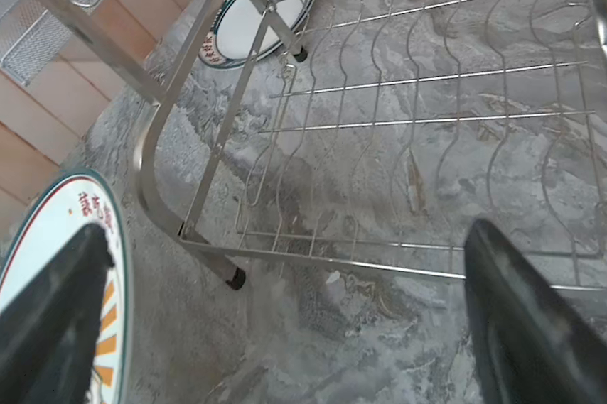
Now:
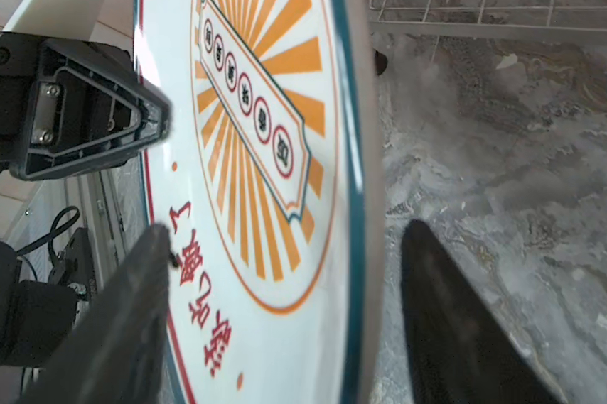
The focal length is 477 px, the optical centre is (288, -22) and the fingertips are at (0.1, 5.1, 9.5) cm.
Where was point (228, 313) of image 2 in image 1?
out of view
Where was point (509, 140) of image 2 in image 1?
[333, 346]
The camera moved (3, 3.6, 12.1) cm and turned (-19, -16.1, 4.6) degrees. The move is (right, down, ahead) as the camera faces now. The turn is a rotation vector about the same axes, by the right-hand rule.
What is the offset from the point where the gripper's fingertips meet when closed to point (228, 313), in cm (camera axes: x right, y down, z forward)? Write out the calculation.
In image 1: out of view, so can't triangulate
Estimated depth: about 13.7 cm
Right of the camera: about -1.7 cm
Down from the camera: about 9.0 cm
From the fingertips = (right, down, depth) - fingertips = (-1.7, 9.0, 13.7) - (0.1, 5.1, 9.5) = (-1.8, 3.9, 4.2) cm
Between the fingers? no
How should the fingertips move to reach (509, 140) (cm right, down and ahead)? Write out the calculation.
In image 1: (333, 346)
Lens distortion: small
With the camera's turn undone = (333, 346) rotated by (19, 16.1, -4.6) degrees = (477, 145)
Parallax in x = 477 - 509 = -32 px
Pixels from centre = 477 - 288 = 189 px
Depth = (focal length * move right - pixels from centre * move ahead) / parallax = (477 * 3 - 189 * 12.1) / (-32) = (1431 - 2286.9) / (-32) = -855.9 / (-32) = 26.7 cm
Right of the camera: about 12.4 cm
Down from the camera: about 8.5 cm
From the fingertips = (right, down, depth) - fingertips = (12.4, 8.5, 26.7) - (0.1, 5.1, 9.5) = (12.3, 3.4, 17.2) cm
Between the fingers? no
